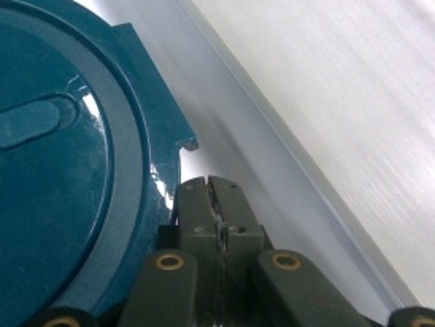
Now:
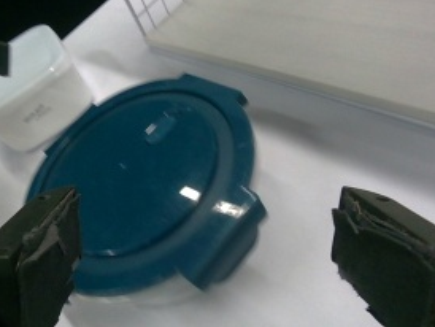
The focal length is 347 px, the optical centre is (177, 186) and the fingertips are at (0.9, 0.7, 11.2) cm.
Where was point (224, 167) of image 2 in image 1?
[96, 271]
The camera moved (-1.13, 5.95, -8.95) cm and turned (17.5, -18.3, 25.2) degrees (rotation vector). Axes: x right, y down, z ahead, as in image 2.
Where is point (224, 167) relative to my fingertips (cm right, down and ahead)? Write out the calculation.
Match in image 1: (96, 271)
Lens distortion: small
With the camera's turn undone = (96, 271) rotated by (-17.5, 18.3, -25.2) degrees = (278, 399)
Shift in y = 399 − 167 = 232 px
Pixels from centre = 399 − 186 = 213 px
Depth = (focal length × move down − pixels from centre × move ahead) / shift = (347 × 5.95 − 213 × (-8.95)) / 232 = (2064.65 − (-1906.35)) / 232 = 3971 / 232 = 17.1 cm
Right of the camera = (x − centre x) × depth / focal length = (224 − 177) × 17.1 / 347 = 2.3 cm
Down from the camera = (y − centre y) × depth / focal length = (167 − 186) × 17.1 / 347 = -0.9 cm
From the fingertips = (right, down, depth) − fingertips = (2.3, -0.9, 17.1) − (0.9, 0.7, 11.2) = (1.4, -1.6, 5.9) cm
Is that point where the fingertips would close? no
